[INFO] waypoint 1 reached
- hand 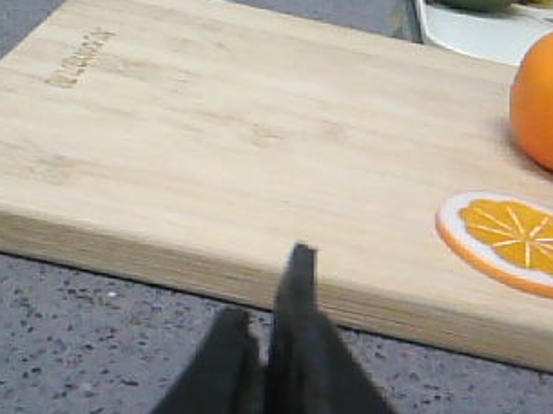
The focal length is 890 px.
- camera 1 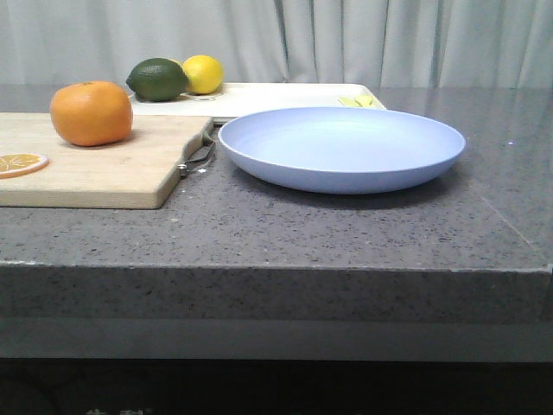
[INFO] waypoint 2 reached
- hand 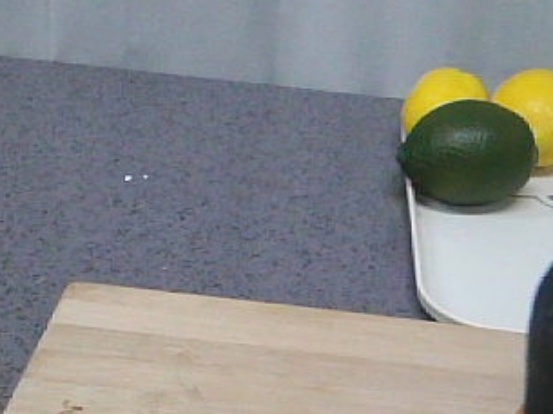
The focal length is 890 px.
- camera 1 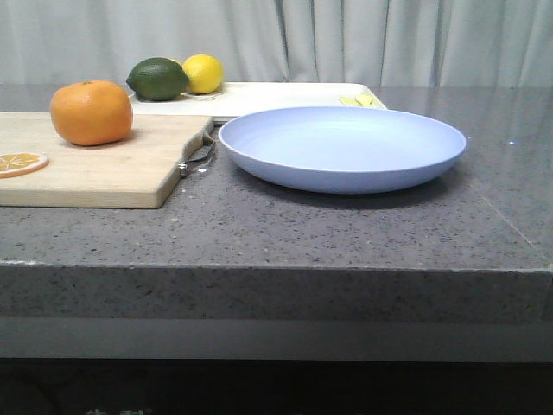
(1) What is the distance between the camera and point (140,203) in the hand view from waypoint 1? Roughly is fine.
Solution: Depth: 264 mm.
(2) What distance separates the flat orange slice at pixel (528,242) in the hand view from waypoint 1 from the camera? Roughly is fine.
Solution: Around 281 mm.
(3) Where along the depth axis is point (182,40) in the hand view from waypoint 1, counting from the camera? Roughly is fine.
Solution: Roughly 390 mm from the viewpoint.
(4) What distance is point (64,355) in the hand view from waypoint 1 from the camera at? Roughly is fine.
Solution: The depth is 224 mm.
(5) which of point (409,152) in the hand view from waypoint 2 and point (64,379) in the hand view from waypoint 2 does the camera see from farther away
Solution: I think point (409,152) in the hand view from waypoint 2.
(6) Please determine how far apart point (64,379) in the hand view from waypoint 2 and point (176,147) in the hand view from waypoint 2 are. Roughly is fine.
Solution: About 260 mm apart.
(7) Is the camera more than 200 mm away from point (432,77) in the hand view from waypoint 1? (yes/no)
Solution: yes
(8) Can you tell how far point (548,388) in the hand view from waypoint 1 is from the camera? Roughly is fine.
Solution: About 252 mm from the camera.
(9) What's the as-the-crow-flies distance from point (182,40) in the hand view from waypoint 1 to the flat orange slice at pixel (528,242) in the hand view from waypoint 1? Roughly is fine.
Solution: Looks like 184 mm.
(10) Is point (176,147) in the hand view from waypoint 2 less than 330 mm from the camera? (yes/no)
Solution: no
